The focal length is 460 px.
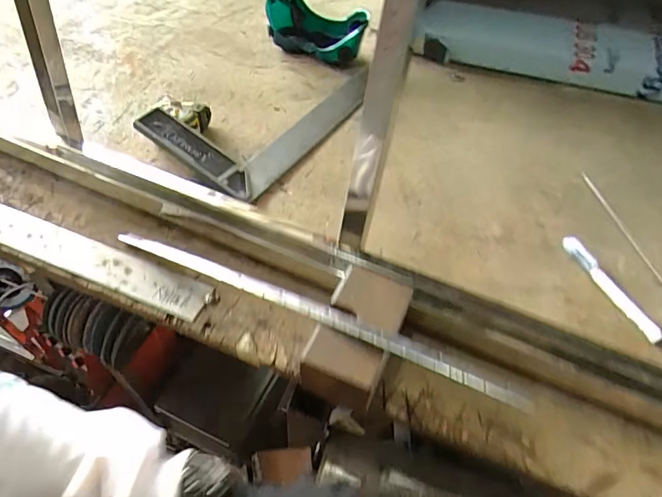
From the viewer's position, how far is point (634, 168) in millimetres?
663

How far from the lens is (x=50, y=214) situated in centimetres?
53.9

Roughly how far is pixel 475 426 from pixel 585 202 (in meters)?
0.35

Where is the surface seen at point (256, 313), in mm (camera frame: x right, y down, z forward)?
(-79, 69, 472)

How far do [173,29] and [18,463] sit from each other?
787mm

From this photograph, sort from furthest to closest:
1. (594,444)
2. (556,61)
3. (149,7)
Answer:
(149,7) > (556,61) > (594,444)

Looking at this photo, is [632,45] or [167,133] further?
[632,45]

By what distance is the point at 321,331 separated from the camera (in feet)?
1.27

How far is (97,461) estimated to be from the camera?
0.28 metres

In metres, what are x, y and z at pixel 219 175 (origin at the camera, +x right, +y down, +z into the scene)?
(-0.142, -0.089, 0.574)

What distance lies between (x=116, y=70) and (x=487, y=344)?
685 millimetres

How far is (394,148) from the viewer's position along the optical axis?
636 mm

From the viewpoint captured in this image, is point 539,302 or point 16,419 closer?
point 16,419

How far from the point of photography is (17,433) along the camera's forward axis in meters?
0.27

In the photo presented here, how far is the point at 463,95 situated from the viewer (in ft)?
2.45

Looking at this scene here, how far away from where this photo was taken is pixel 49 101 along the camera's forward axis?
20.95 inches

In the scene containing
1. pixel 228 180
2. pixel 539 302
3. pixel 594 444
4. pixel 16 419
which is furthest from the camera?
pixel 228 180

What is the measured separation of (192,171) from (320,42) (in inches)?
15.09

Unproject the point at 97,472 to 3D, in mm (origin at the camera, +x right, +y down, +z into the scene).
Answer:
(-155, 148, 281)

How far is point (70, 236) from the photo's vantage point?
1.698 ft

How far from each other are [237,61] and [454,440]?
0.65 meters

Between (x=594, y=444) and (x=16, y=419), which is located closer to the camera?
(x=16, y=419)

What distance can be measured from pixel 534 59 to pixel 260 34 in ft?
1.49
